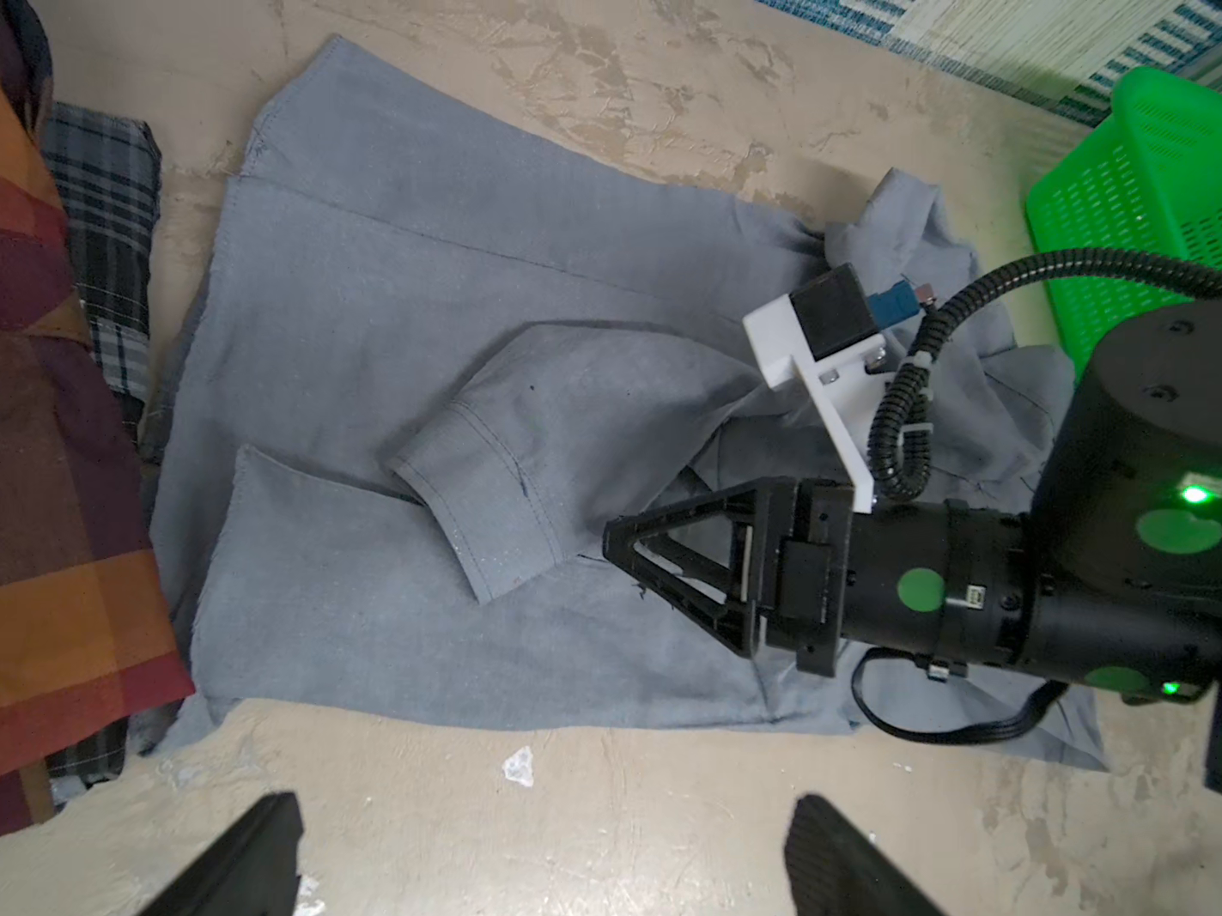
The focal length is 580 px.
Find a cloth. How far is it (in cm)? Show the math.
Location: (469, 341)
Opposite edges: (500, 727), (507, 126)
Size in the image = √((507 - 500)² + (727 - 126)²) = 601 px
True size ≈ 33.1 cm
Distance from the camera = focal length × true size / size in the image = 580 × 33.1 / 601 = 31.9 cm
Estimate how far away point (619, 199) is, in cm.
37.9
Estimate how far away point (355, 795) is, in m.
0.257
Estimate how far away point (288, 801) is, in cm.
9.2
